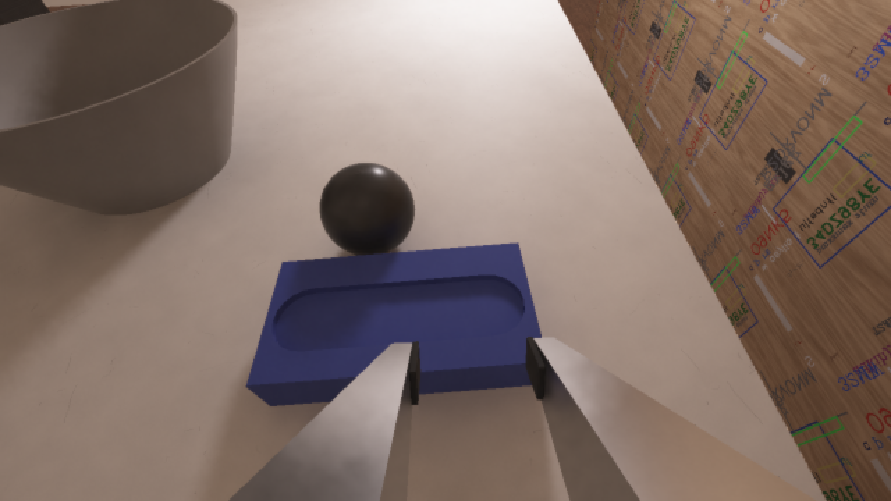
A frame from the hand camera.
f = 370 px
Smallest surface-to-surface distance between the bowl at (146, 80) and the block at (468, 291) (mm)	138mm
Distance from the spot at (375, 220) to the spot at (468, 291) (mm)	74mm
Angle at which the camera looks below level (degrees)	50 degrees
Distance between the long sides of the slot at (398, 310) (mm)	41mm
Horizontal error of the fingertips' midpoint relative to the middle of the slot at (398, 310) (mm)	75mm
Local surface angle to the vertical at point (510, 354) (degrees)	90 degrees
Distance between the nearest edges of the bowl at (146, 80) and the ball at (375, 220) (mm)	122mm
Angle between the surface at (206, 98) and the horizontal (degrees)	63 degrees
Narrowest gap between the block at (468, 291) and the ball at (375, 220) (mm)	6mm
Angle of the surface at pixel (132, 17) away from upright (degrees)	26 degrees
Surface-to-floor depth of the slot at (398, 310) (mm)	5mm
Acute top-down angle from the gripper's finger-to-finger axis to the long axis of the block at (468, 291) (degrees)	2 degrees
